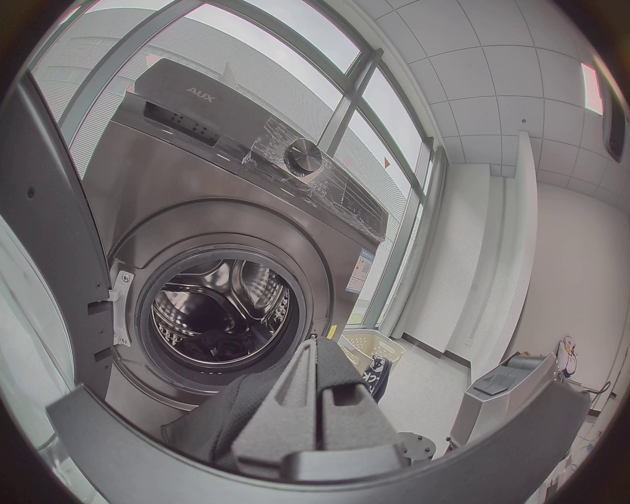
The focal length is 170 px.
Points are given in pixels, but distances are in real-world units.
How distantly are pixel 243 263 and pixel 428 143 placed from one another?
2952 mm

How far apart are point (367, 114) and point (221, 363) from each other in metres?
1.92

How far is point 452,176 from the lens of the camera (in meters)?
2.10

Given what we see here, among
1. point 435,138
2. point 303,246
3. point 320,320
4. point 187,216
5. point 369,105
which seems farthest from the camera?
point 435,138

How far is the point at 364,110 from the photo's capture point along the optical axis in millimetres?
1231

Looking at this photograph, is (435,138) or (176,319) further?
(435,138)

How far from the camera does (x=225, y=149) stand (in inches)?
7.70

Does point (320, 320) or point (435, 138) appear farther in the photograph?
point (435, 138)

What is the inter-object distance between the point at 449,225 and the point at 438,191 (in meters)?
0.51

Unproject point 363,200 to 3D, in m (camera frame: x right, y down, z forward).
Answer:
(0.109, -0.115, 0.368)

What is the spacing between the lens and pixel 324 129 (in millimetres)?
1136

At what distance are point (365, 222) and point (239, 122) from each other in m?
0.31

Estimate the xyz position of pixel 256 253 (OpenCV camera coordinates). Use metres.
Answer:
(-0.094, 0.003, 0.266)

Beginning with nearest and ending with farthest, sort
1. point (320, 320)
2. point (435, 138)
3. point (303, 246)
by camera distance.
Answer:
point (303, 246), point (320, 320), point (435, 138)

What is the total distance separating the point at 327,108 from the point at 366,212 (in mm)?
1259

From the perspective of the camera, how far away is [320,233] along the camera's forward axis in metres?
0.32

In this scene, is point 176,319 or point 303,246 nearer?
point 303,246

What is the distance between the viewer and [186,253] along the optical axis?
0.671ft

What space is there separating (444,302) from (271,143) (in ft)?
8.24

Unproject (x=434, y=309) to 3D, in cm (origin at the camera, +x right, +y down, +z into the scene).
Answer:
(157.3, 76.5, 189.0)

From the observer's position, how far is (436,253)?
6.728ft

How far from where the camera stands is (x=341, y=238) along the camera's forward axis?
0.35 m

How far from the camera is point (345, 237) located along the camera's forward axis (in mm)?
360
